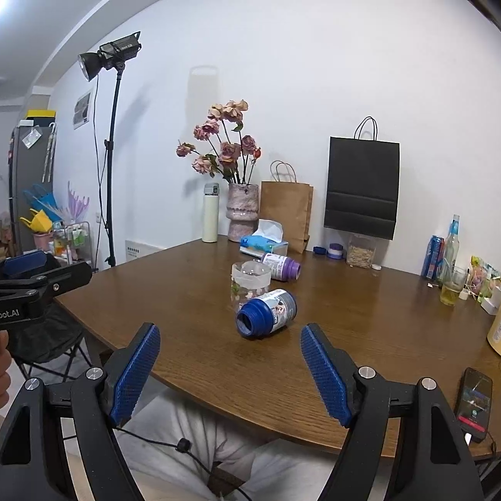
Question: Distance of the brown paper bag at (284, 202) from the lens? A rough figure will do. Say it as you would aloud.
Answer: eighty-eight centimetres

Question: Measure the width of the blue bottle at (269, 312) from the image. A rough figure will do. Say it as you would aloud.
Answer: six centimetres

